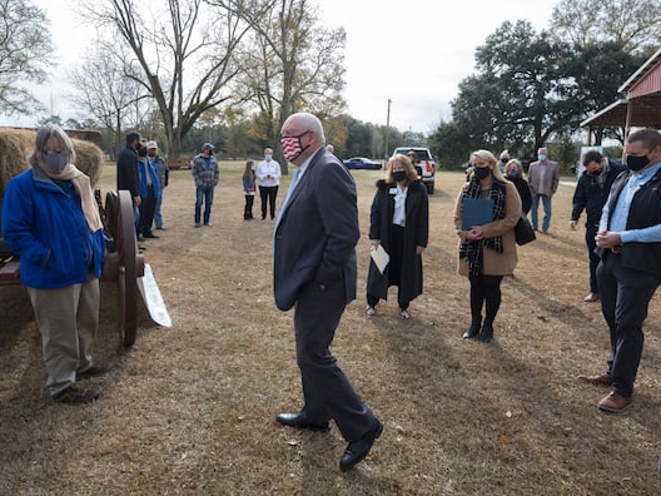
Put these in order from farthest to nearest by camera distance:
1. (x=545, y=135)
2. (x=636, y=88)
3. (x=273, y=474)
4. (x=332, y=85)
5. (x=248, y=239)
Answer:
(x=545, y=135), (x=332, y=85), (x=636, y=88), (x=248, y=239), (x=273, y=474)

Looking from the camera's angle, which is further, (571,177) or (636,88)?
(571,177)

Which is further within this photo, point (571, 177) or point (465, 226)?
point (571, 177)

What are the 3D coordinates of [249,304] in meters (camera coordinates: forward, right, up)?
(5.43, -0.94, -0.67)

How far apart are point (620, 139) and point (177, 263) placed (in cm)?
4291

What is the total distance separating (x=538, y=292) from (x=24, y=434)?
5.82 m

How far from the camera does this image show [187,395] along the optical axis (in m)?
3.37

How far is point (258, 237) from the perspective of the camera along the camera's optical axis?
9887mm

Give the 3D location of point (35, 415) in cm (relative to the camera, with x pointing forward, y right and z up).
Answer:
(305, -190, -108)

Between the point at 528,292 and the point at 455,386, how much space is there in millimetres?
3190

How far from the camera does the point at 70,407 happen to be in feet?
10.3

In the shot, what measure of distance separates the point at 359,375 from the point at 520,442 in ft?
4.31

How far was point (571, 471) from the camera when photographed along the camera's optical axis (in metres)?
2.62

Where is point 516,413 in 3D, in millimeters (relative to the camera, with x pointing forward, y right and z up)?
(3213, 1319, -1176)

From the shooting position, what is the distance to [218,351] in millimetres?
4127

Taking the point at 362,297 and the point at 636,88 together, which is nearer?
the point at 362,297

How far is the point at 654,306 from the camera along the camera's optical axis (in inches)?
219

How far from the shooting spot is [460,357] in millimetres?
4110

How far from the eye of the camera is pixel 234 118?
114 feet

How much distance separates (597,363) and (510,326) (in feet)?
3.31

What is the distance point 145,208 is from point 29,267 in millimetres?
6515

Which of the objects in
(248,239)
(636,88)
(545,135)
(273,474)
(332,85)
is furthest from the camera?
(545,135)

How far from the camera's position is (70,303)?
3017 millimetres
